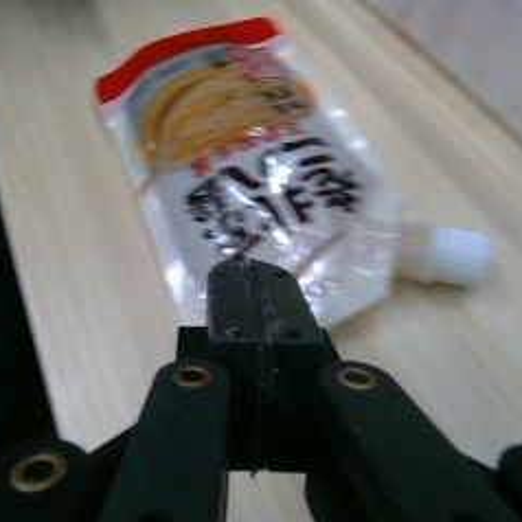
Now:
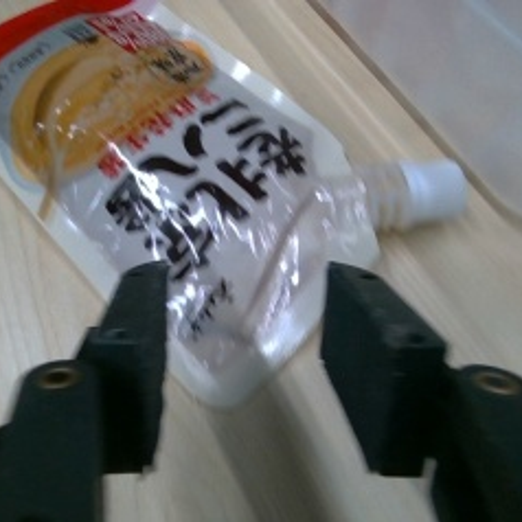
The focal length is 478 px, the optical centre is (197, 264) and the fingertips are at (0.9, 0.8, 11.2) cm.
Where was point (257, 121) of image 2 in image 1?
[328, 160]
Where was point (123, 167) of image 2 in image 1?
[208, 170]
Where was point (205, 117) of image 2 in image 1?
[287, 146]
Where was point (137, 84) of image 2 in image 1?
[242, 107]
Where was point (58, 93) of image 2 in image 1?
[181, 102]
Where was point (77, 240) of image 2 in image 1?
[158, 218]
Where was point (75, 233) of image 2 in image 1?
[158, 212]
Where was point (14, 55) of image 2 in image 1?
[161, 66]
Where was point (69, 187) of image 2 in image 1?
[165, 176]
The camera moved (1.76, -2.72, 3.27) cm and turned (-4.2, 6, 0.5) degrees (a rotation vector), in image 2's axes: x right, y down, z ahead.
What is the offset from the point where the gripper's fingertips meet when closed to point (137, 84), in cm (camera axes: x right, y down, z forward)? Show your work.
In image 1: (242, 107)
Lens distortion: small
Without the rotation = (242, 107) rotated by (4.2, -6, -0.5) degrees = (191, 68)
Shift in x = 191 - 137 = 54 px
Pixels from centre = 191 - 197 = -6 px
Depth = (focal length * move right - pixels from centre * move ahead) / shift = (478 * 1.76 - (-6) * 3.27) / 54 = (841.28 - (-19.62)) / 54 = 860.9 / 54 = 15.9 cm
Right of the camera = (x - centre x) * depth / focal length = (137 - 197) * 15.9 / 478 = -2.0 cm
Down from the camera = (y - centre y) * depth / focal length = (84 - 264) * 15.9 / 478 = -6.0 cm
Offset = (right, down, depth) - fingertips = (-2.0, -6.0, 15.9) - (0.9, 0.8, 11.2) = (-2.9, -6.8, 4.7) cm
Would the fingertips close on that exact spot? no
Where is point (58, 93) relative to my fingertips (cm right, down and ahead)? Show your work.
In image 1: (181, 102)
Lens distortion: small
Without the rotation = (181, 102) rotated by (4.2, -6, -0.5) degrees = (128, 60)
Shift in x = 128 - 58 = 70 px
Pixels from centre = 128 - 197 = -69 px
Depth = (focal length * move right - pixels from centre * move ahead) / shift = (478 * 1.76 - (-69) * 3.27) / 70 = (841.28 - (-225.63)) / 70 = 1066.91 / 70 = 15.2 cm
Right of the camera = (x - centre x) * depth / focal length = (58 - 197) * 15.2 / 478 = -4.4 cm
Down from the camera = (y - centre y) * depth / focal length = (93 - 264) * 15.2 / 478 = -5.4 cm
Offset = (right, down, depth) - fingertips = (-4.4, -5.4, 15.2) - (0.9, 0.8, 11.2) = (-5.3, -6.2, 4.0) cm
Would the fingertips close on that exact spot? no
